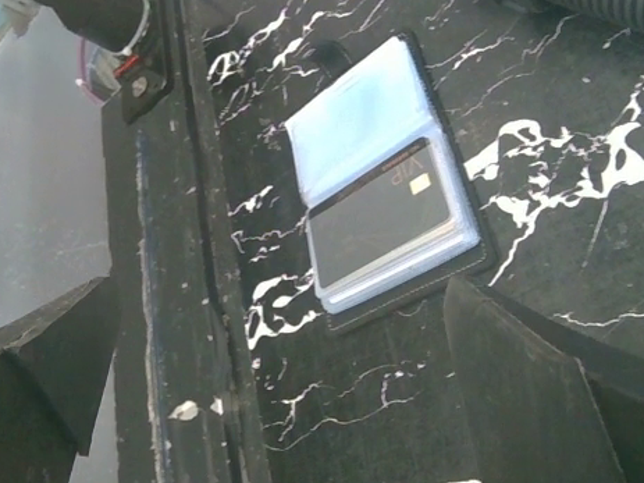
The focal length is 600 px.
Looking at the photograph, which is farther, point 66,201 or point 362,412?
point 66,201

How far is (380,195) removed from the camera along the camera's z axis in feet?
1.07

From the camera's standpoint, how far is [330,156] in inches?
14.33

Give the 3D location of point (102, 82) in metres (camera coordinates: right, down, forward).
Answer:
(-0.230, -0.165, 0.609)

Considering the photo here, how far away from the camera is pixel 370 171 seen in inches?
13.26

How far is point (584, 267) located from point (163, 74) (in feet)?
1.33

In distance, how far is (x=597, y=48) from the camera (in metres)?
0.28

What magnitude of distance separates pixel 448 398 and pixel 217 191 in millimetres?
240

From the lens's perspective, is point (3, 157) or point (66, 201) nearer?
point (66, 201)

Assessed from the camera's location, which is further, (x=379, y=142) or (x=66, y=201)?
(x=66, y=201)

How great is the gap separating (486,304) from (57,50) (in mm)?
754

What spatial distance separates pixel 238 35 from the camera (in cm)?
47.5

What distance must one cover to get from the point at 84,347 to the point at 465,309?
8.2cm

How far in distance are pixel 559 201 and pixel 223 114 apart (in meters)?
0.28

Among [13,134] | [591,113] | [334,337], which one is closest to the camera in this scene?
[591,113]

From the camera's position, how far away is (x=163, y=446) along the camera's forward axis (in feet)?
1.39

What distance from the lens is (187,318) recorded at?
1.454ft

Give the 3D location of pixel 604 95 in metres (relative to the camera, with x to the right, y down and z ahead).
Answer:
(0.127, -0.066, 0.275)

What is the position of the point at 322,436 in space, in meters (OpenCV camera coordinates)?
(-0.001, 0.107, 0.337)

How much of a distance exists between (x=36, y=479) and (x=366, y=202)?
0.824ft

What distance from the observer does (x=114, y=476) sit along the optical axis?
0.45m

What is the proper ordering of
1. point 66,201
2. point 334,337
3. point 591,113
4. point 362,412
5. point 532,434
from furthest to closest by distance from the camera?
point 66,201 → point 334,337 → point 362,412 → point 591,113 → point 532,434

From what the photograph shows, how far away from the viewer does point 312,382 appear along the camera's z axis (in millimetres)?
351
